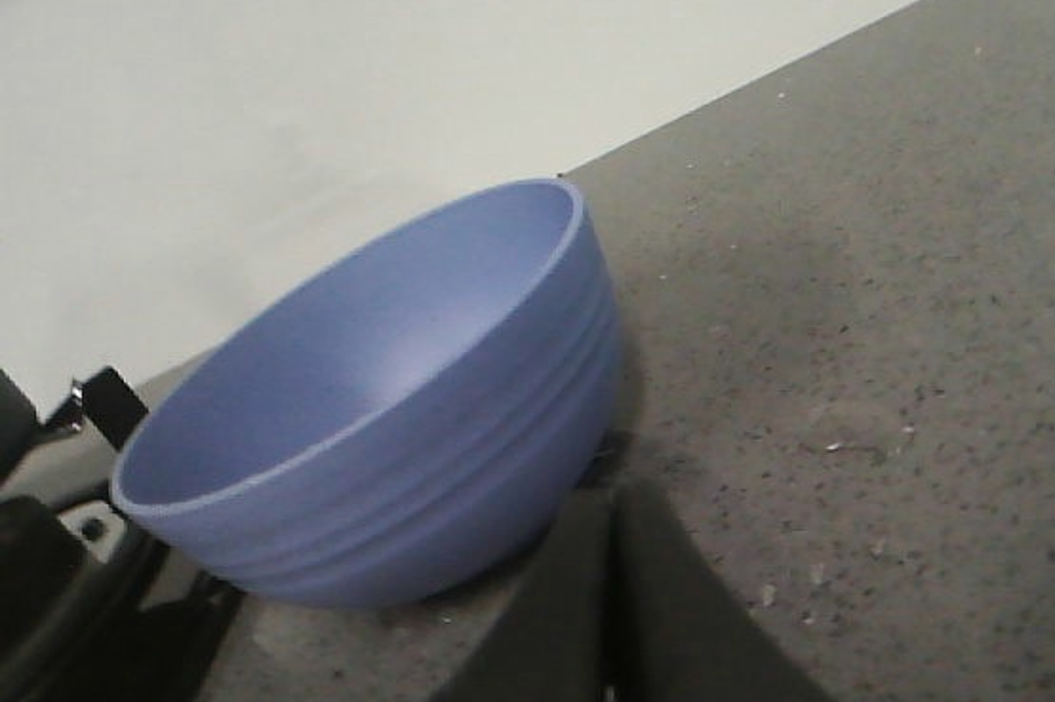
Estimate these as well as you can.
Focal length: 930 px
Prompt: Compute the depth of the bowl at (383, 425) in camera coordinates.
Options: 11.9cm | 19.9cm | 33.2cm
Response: 19.9cm

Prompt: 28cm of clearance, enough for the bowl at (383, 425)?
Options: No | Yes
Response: Yes

